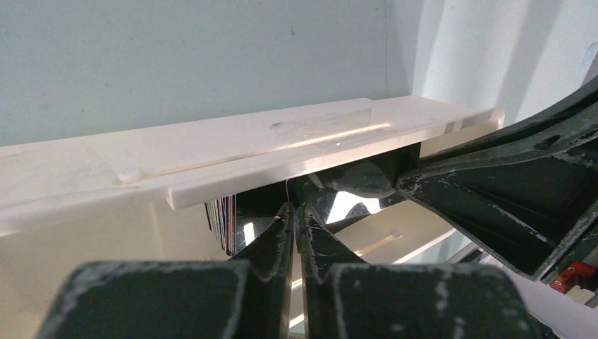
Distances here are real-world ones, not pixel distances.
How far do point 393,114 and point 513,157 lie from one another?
60mm

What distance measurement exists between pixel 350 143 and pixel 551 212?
9.8cm

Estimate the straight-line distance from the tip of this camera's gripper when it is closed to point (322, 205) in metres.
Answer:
0.02

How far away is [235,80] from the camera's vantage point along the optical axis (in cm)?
14.4

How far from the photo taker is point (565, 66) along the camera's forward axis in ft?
1.27

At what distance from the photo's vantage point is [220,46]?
133mm

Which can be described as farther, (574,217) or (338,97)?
(338,97)

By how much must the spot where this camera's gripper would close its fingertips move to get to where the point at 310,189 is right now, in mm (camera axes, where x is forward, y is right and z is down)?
(2, 6, -9)

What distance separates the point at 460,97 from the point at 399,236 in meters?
0.15

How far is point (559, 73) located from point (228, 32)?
44.6 cm

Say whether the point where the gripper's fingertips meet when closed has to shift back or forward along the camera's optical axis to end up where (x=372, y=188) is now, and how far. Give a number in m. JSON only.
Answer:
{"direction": "forward", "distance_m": 0.029}

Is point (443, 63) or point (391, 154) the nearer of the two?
point (391, 154)

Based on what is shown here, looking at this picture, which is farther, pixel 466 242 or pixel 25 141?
pixel 466 242

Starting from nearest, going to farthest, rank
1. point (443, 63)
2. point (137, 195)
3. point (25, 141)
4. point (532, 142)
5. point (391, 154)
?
point (137, 195) < point (25, 141) < point (532, 142) < point (391, 154) < point (443, 63)

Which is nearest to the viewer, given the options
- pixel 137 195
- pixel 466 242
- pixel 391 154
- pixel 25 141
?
pixel 137 195

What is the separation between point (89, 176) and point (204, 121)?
0.200 feet

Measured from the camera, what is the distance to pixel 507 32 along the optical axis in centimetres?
26.8

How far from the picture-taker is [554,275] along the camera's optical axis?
0.439 ft

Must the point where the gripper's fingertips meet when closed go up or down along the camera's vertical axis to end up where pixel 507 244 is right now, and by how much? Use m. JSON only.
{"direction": "down", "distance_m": 0.018}

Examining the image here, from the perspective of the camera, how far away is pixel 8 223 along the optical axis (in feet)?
0.21

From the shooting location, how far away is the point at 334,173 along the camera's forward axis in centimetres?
15.6

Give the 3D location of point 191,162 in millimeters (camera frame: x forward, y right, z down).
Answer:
(99, -36, -2)

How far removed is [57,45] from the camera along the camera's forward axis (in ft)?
0.34

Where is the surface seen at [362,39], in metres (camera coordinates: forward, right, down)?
(0.177, 0.036, -0.076)

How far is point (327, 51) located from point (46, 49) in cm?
12.2

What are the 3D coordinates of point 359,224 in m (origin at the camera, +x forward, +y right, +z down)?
(0.211, 0.041, 0.038)

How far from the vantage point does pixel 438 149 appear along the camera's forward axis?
21.6 cm
